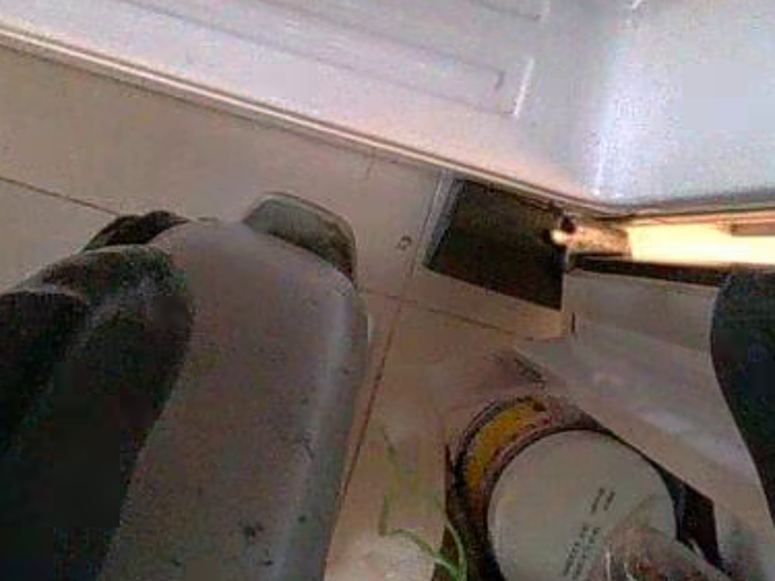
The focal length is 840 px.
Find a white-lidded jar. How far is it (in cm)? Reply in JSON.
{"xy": [559, 509], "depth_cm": 47.8}
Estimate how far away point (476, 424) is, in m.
0.581
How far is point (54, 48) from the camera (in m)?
0.475
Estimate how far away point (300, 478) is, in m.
0.120
